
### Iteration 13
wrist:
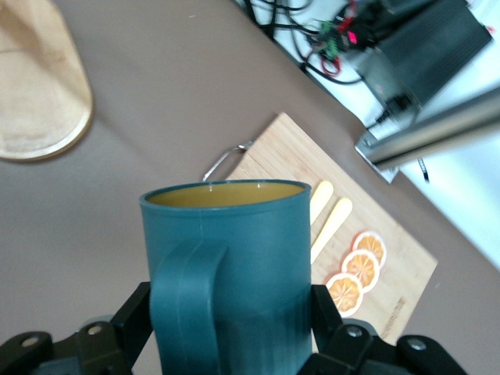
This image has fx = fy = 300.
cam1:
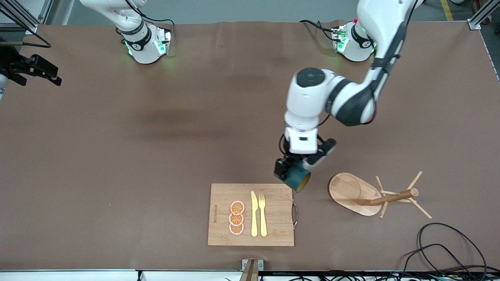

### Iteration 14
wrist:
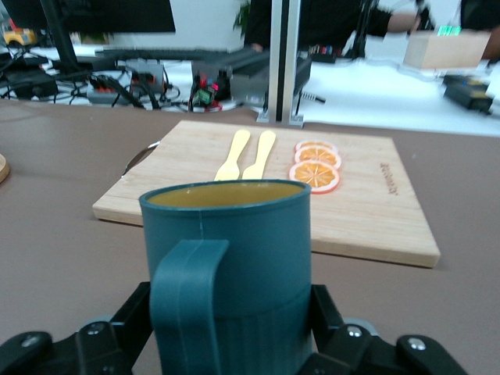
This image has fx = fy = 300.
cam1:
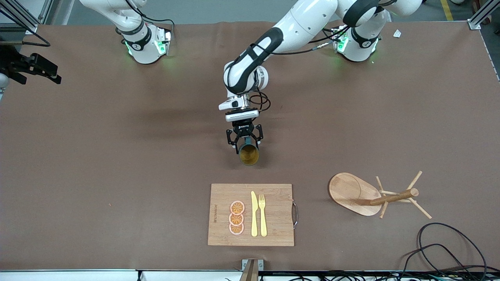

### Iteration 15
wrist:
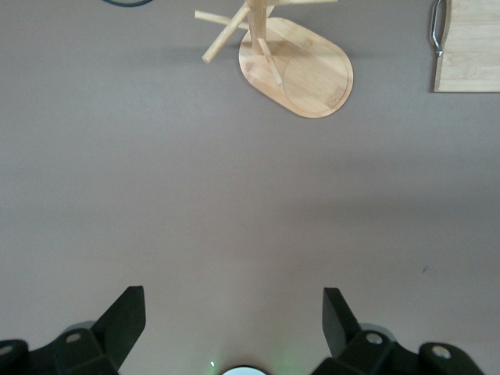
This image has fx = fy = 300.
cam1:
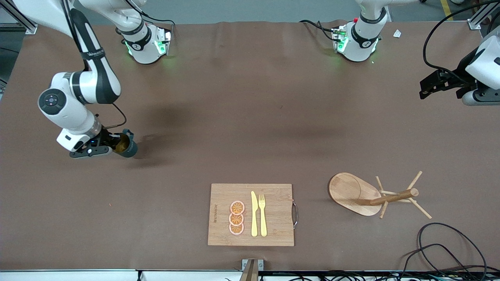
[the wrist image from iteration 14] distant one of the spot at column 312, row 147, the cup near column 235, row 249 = spot at column 312, row 147
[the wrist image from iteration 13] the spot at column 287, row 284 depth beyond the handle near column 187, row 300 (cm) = 2.7
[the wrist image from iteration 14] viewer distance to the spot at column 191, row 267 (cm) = 9.8
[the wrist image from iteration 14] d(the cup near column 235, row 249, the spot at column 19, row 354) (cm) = 7.4
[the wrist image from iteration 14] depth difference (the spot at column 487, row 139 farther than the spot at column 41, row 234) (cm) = 19.2
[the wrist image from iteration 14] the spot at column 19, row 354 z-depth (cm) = 9.4
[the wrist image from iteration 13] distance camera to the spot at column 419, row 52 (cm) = 48.0
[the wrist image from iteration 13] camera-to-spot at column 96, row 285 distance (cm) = 33.1
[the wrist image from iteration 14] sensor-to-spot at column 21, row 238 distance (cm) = 28.8
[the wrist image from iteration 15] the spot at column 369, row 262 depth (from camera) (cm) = 63.7
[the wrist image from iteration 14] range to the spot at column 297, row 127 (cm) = 51.2
